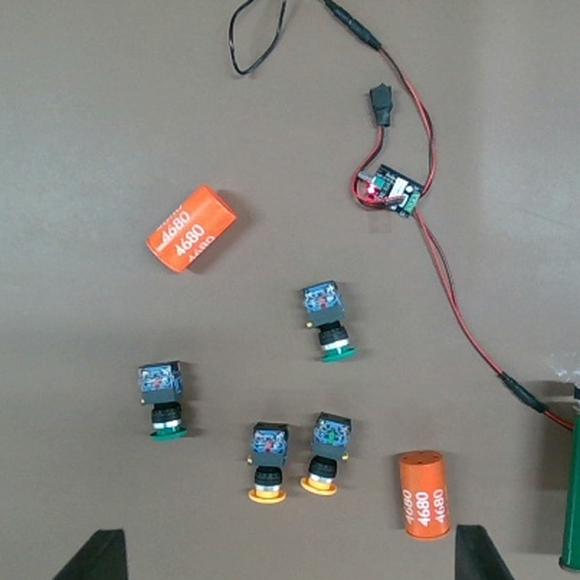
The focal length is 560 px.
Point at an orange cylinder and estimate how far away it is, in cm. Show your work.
Position in the image: (422, 477)
Edges: (420, 450), (429, 539)
Size in the image = √((429 − 420)² + (539 − 450)²) = 89 px
Actual size ≈ 8.7 cm
Distance from the camera = focal length × actual size ÷ size in the image = 560 × 8.7 ÷ 89 = 54.7 cm
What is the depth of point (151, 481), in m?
0.610
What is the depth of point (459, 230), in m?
0.564
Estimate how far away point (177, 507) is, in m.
0.612
